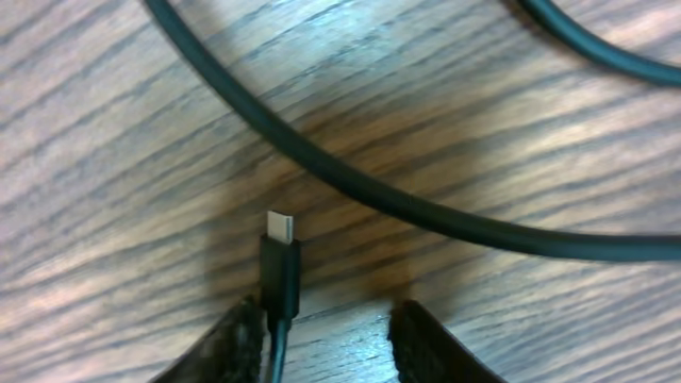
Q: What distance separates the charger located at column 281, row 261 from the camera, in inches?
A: About 3.5in from the camera.
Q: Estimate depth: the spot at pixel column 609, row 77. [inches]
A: Maybe 3.2in.
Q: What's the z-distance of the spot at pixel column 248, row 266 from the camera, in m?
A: The camera is 0.096m from the spot at pixel column 248, row 266.
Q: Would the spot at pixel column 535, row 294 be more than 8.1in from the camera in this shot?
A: No.
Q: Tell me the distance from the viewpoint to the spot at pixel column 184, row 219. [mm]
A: That's 93mm.
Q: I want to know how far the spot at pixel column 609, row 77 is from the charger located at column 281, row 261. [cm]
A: Estimated: 9.1cm.
